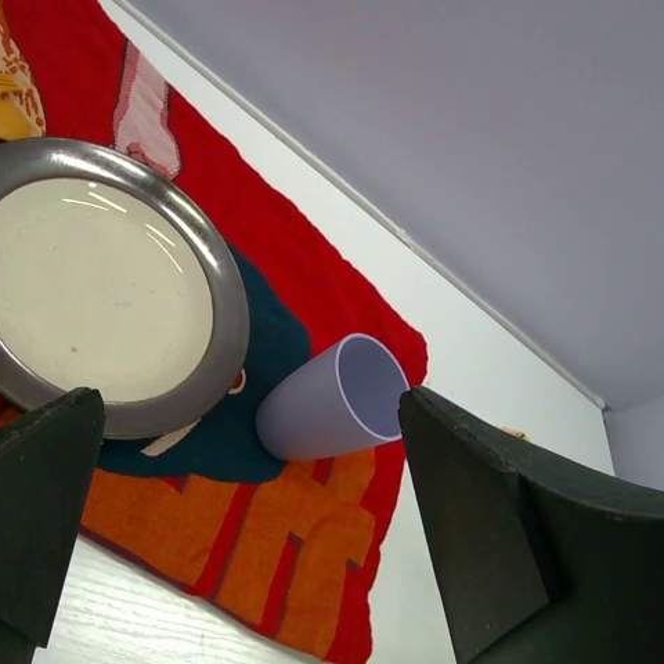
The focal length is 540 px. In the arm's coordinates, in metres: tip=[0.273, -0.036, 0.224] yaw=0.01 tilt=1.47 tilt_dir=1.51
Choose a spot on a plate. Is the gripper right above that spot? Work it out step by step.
Plate: pixel (14, 165)
Where the gripper would land: (28, 532)
Gap right in the image: about -0.068 m
Gap up in the image: about 0.216 m
Image right, in the arm's axes = (cos(yaw), sin(yaw)) = (cos(0.01), sin(0.01)) = (1.000, 0.010)
Image up, in the arm's axes = (-sin(yaw), cos(yaw)) = (-0.010, 1.000)
Move = gap right * image right + gap up * image up = -0.068 * (1.000, 0.010) + 0.216 * (-0.010, 1.000) = (-0.070, 0.215) m
Goal = tip + move = (0.273, -0.036) + (-0.070, 0.215) = (0.203, 0.179) m
Length of the move = sqrt((-0.070)^2 + 0.215^2) = 0.226 m
Lined up (within 0.02 m)? 0.226 >= 0.02, so no
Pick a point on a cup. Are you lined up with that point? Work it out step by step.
Cup: pixel (334, 407)
Where the gripper would land: (28, 532)
Gap right in the image: about 0.150 m
Gap up in the image: about 0.084 m
Image right, in the arm's axes = (cos(yaw), sin(yaw)) = (cos(0.01), sin(0.01)) = (1.000, 0.010)
Image up, in the arm's axes = (-sin(yaw), cos(yaw)) = (-0.010, 1.000)
Move = gap right * image right + gap up * image up = 0.150 * (1.000, 0.010) + 0.084 * (-0.010, 1.000) = (0.149, 0.086) m
Goal = tip + move = (0.273, -0.036) + (0.149, 0.086) = (0.422, 0.050) m
Length of the move = sqrt(0.149^2 + 0.086^2) = 0.172 m
Lined up (within 0.02 m)? 0.172 >= 0.02, so no
